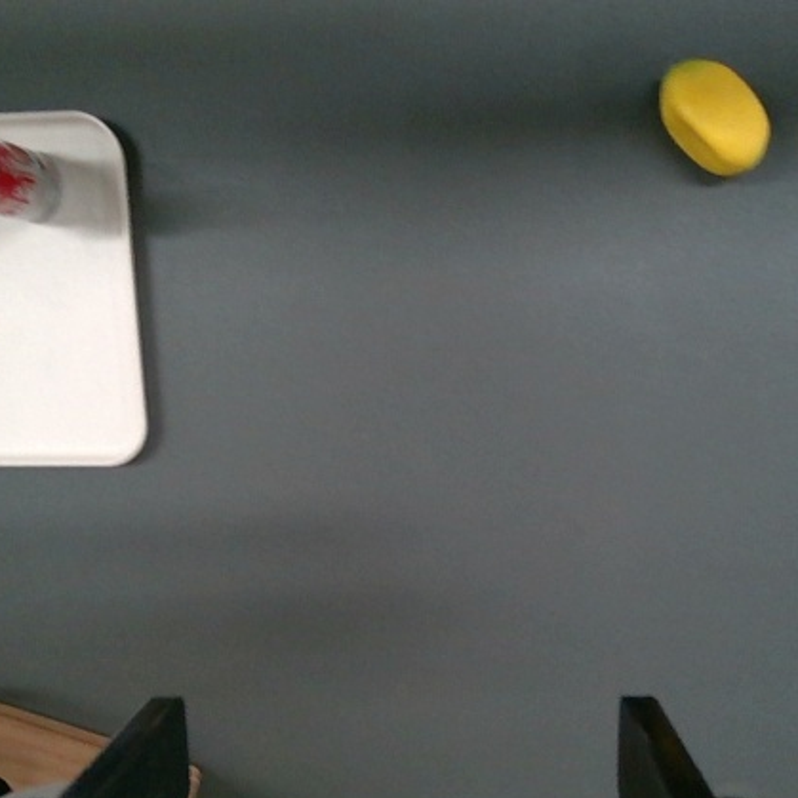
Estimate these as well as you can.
Along its longest axis, how long is the yellow ball in cm? Just the number.
Answer: 8.6
